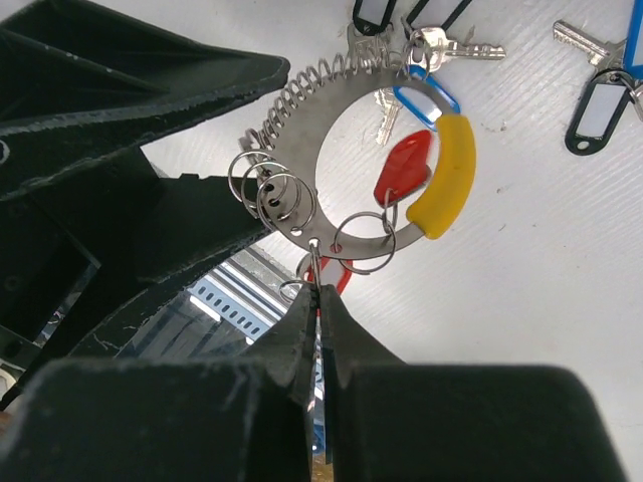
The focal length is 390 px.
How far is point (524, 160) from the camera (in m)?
0.246
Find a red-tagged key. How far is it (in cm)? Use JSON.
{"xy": [405, 175], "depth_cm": 16.0}
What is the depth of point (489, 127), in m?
0.241
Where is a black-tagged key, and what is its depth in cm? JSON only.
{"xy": [606, 97], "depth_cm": 21.0}
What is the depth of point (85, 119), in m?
0.097
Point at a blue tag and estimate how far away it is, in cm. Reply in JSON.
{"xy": [423, 107], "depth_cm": 23.9}
